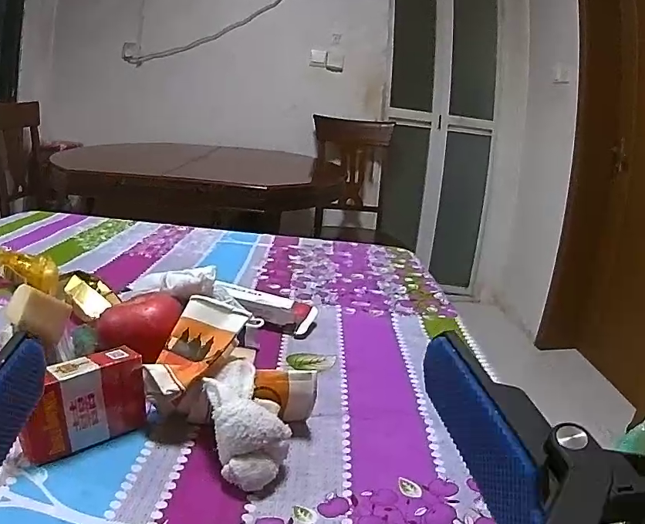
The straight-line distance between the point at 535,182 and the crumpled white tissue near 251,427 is 2.45 m.
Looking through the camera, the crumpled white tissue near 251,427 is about 0.26 m away.
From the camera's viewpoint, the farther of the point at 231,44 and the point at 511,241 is the point at 511,241.
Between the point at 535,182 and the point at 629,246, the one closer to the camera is the point at 629,246.
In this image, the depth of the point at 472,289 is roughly 2.78 m.
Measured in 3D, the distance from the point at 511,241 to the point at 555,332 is 0.65 m.
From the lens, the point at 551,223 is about 2.17 m away.
